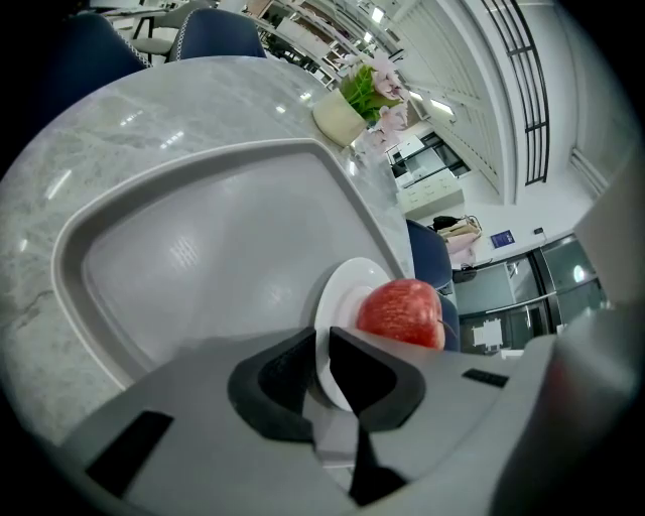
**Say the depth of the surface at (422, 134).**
4009 millimetres or so.

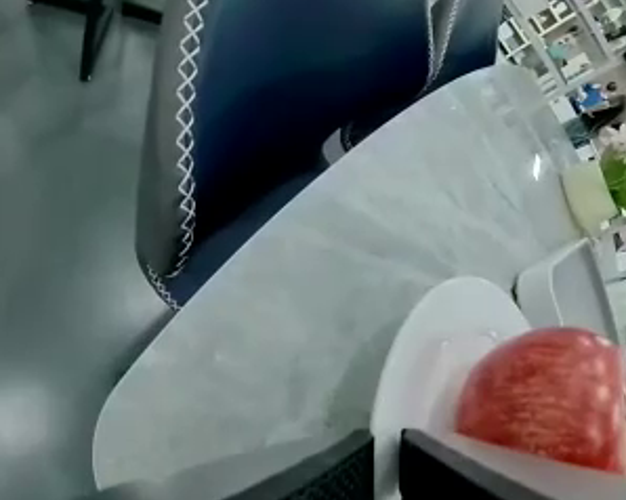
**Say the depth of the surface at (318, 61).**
278 millimetres or so.

